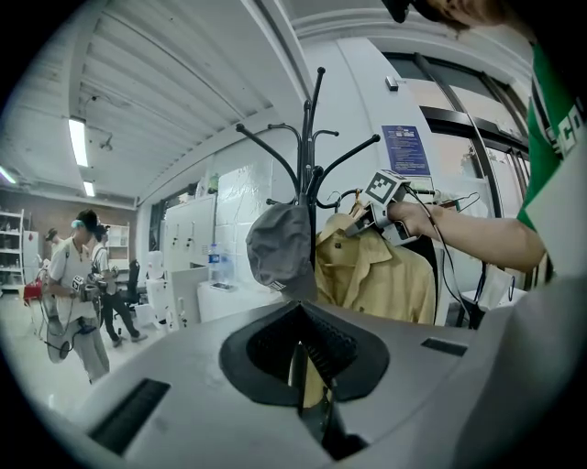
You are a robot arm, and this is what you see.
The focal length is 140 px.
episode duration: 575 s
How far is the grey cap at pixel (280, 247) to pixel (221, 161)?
I get 177.8 centimeters.
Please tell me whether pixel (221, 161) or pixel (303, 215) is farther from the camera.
That's pixel (221, 161).
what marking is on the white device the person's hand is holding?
It has a black and white square fiducial-style marker on it.
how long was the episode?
575 s
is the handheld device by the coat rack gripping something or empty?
Looks like it's gripping the garment
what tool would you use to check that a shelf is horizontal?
A spirit level
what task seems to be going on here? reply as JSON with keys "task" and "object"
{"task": "hanging up or taking down clothing at a coat rack", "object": "tan shirt or jacket"}
